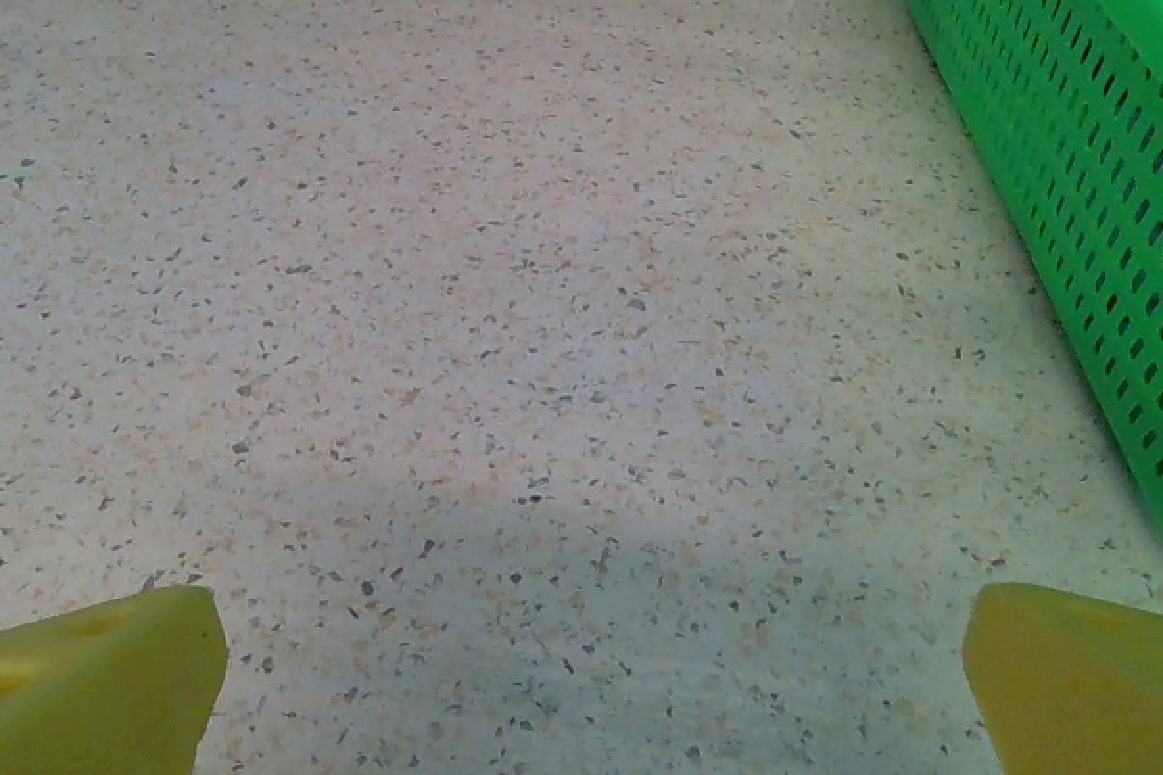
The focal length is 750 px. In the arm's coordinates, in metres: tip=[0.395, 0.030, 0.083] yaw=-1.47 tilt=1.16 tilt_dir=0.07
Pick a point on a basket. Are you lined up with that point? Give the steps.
Basket: at (1052, 22)
Where the gripper would land if lowered vertically: (565, 752)
Gap right in the image ≈ 0.133 m
Gap up in the image ≈ 0.173 m
Image right, in the arm's axes = (cos(yaw), sin(yaw)) = (cos(-1.47), sin(-1.47)) = (0.101, -0.995)
Image up, in the arm's axes = (-sin(yaw), cos(yaw)) = (0.995, 0.101)
Move = gap right × image right + gap up × image up = 0.133 × (0.101, -0.995) + 0.173 × (0.995, 0.101) = (0.186, -0.115) m
Target = tip + move = (0.395, 0.030) + (0.186, -0.115) = (0.581, -0.085) m
Distance to move = √(0.186² + (-0.115)²) = 0.219 m
Lined up (within 0.02 m)? 0.219 ≥ 0.02, so no
